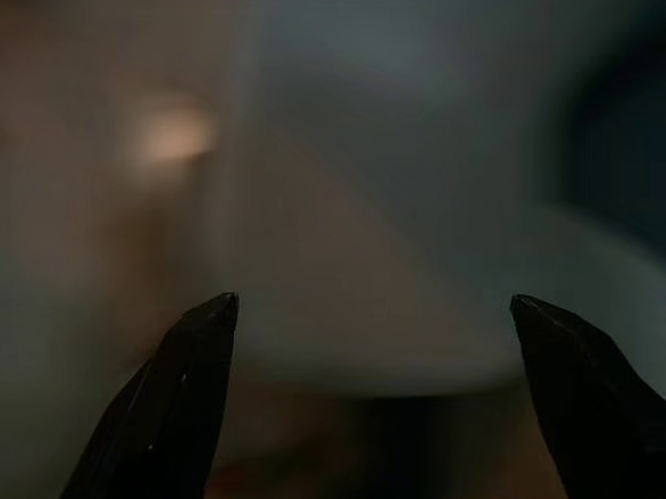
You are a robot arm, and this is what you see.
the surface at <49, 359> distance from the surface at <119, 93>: 477 mm.
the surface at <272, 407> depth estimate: 863 mm.
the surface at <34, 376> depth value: 735 mm.
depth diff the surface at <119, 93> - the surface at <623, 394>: 764 mm.
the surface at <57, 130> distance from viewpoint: 768 mm.
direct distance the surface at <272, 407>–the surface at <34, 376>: 396 mm.
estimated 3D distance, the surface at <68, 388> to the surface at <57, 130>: 426 mm.
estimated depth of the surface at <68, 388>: 743 mm.
